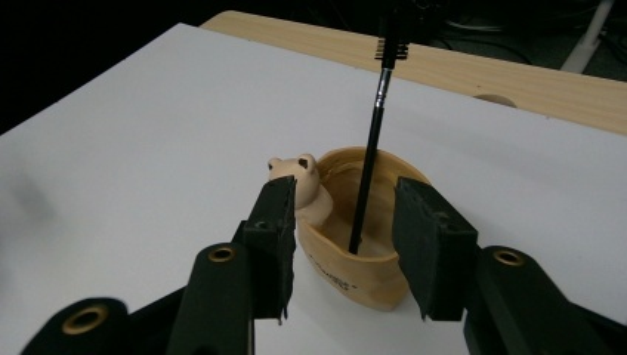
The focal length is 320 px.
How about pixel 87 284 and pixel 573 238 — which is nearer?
pixel 573 238

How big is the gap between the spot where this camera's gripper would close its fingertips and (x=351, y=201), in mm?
104

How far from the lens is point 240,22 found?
22.92 inches

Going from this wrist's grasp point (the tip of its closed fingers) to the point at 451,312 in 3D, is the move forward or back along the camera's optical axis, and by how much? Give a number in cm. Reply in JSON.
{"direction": "back", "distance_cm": 3.7}

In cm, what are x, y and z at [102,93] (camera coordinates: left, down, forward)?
(32.5, -12.9, 49.4)

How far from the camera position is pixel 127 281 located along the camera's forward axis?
264 mm

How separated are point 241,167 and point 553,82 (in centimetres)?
31.9

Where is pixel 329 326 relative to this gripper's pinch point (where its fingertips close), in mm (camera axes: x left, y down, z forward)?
(-1, 88, 91)

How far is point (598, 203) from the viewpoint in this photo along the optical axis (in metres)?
0.213

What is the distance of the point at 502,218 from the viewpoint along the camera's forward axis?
22.2cm

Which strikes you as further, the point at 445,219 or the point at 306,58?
the point at 306,58

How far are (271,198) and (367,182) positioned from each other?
10.8 centimetres

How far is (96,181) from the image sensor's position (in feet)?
1.182

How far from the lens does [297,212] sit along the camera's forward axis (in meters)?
0.167

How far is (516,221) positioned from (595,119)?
0.480 ft

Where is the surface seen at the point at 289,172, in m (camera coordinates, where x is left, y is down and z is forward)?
(0.012, -0.002, 0.158)

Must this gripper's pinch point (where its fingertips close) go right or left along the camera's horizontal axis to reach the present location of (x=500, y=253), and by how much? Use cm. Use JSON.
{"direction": "right", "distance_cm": 3.1}

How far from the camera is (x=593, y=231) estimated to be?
0.666 ft

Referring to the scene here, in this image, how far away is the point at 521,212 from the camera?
0.727ft

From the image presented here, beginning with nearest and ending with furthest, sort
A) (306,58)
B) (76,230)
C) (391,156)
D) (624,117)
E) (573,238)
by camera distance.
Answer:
1. (391,156)
2. (573,238)
3. (624,117)
4. (76,230)
5. (306,58)

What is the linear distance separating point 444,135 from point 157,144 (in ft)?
1.020

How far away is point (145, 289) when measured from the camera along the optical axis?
255mm

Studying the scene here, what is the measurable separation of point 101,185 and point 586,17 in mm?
1625

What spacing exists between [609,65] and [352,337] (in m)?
1.405

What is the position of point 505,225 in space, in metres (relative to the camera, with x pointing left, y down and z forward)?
(-0.131, 0.033, 0.218)

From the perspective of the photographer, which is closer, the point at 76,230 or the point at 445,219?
the point at 445,219

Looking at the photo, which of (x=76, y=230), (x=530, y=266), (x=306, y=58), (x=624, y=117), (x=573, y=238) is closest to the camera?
(x=530, y=266)
